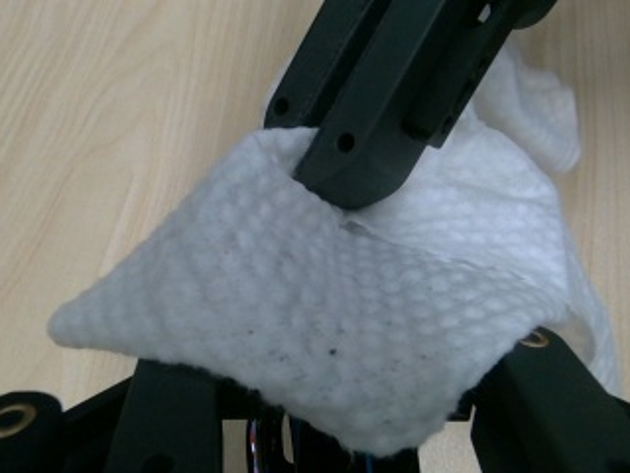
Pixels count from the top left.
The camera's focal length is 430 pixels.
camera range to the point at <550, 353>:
68 millimeters.
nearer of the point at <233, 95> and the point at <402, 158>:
The point at <402, 158>.
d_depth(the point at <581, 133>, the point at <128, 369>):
30 millimeters.
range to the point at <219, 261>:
62 millimeters.
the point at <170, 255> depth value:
63 millimeters.
